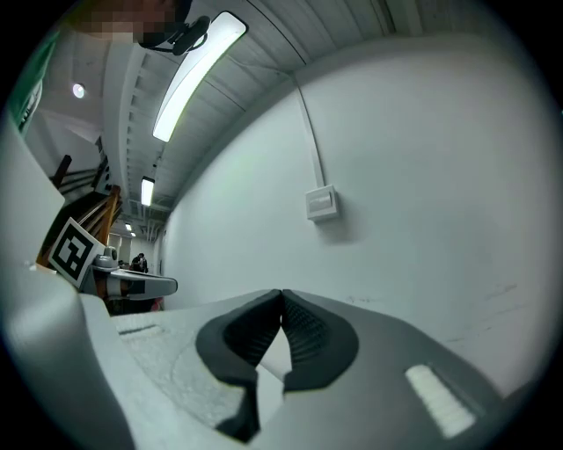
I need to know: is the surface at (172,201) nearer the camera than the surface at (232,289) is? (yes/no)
no
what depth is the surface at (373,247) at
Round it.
Its depth is about 12 in.
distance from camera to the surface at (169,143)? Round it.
Looks like 50 in.
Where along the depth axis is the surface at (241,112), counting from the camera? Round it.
About 44 in.
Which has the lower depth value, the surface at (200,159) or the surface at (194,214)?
The surface at (194,214), it seems.
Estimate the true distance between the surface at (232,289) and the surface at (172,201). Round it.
Looks like 128 in.
